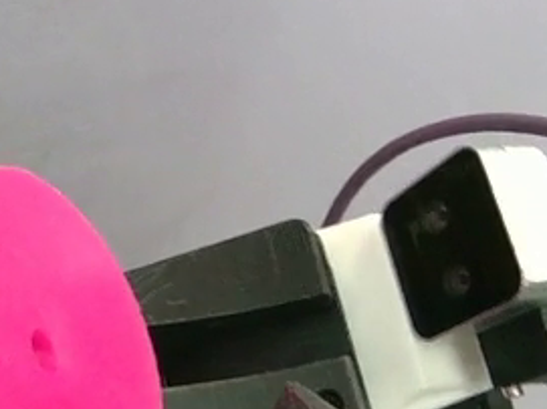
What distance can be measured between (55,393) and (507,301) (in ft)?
0.367

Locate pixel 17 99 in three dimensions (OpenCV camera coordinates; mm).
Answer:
(-199, -83, 604)

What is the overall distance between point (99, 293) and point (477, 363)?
0.104 m

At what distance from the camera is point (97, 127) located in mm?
605

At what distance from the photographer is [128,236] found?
0.635m

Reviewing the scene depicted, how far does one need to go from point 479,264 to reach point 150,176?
1.431 feet

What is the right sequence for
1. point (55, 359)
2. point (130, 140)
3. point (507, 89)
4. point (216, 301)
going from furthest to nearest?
point (130, 140) > point (507, 89) > point (216, 301) > point (55, 359)

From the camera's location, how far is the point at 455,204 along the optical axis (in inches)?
8.36

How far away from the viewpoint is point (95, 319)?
166mm

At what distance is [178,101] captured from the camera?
1.941ft

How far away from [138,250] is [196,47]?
0.171 metres

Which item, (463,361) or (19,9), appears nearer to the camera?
(463,361)

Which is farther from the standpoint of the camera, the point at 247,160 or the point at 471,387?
the point at 247,160

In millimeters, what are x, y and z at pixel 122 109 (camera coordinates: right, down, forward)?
(-114, -72, 598)

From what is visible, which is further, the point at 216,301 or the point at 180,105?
the point at 180,105

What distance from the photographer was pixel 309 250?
209 mm

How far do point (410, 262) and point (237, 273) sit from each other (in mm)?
50

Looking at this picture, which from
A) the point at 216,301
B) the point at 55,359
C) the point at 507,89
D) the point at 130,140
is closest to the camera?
the point at 55,359

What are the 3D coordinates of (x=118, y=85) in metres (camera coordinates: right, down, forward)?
(-0.116, -0.089, 0.592)

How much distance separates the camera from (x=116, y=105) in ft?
1.958

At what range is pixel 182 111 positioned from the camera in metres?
0.594

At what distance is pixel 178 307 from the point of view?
196 millimetres

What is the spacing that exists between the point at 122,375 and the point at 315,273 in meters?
0.061
